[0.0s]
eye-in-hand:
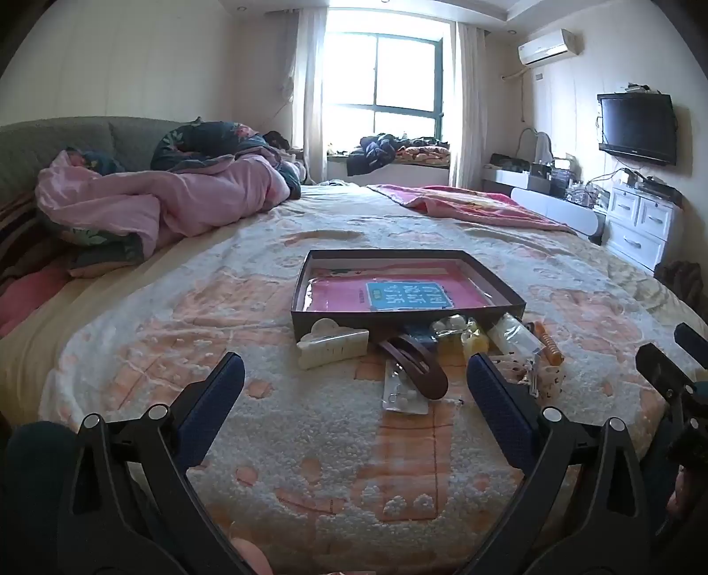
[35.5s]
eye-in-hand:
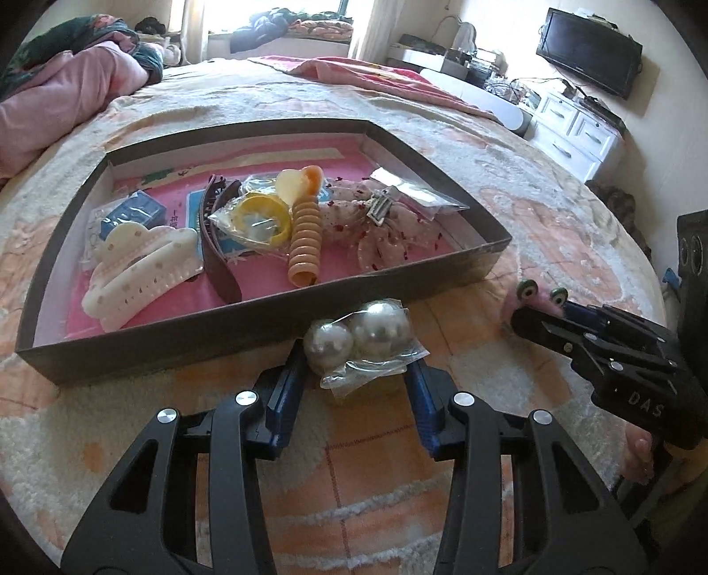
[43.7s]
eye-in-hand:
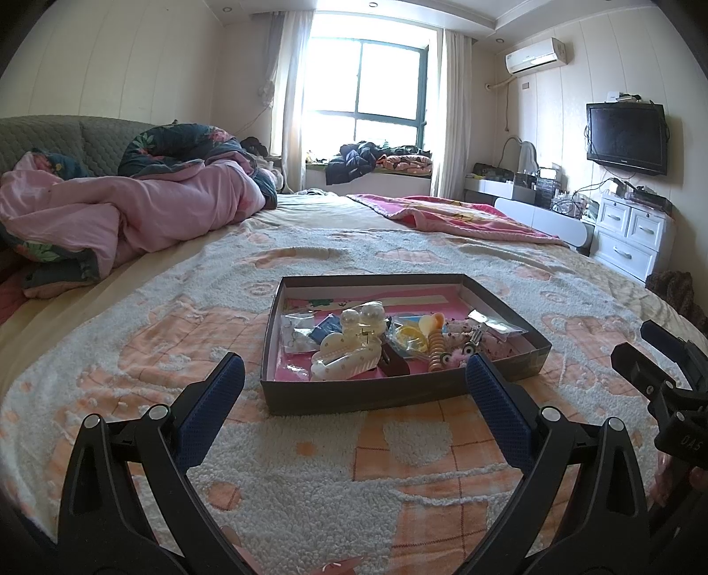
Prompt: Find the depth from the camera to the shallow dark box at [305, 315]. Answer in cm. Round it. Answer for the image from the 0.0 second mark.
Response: 29 cm.

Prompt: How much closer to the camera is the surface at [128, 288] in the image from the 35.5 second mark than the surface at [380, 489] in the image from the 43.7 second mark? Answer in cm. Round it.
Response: 4 cm.

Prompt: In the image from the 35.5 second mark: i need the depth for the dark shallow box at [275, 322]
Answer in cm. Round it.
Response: 11 cm.

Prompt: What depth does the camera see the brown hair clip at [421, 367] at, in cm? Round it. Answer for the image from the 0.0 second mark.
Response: 23 cm.

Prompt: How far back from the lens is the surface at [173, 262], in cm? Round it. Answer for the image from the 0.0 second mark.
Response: 53 cm.

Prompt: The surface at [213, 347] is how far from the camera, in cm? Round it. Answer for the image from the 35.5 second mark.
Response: 10 cm.

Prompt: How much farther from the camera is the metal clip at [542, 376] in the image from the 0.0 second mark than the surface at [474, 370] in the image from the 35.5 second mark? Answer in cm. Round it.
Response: 6 cm.

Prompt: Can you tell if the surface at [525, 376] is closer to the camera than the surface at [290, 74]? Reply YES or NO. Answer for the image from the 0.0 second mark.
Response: YES.

